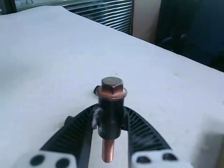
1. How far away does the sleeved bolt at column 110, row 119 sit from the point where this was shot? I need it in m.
I'd say 0.117 m.
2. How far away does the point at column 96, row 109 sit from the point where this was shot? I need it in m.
I'd say 0.118 m.
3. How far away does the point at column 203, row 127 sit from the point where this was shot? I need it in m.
I'd say 0.265 m.
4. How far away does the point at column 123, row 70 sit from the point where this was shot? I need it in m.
I'd say 0.376 m.
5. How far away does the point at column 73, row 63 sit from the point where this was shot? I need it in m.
I'd say 0.381 m.
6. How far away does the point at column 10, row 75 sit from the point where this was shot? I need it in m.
I'd say 0.323 m.
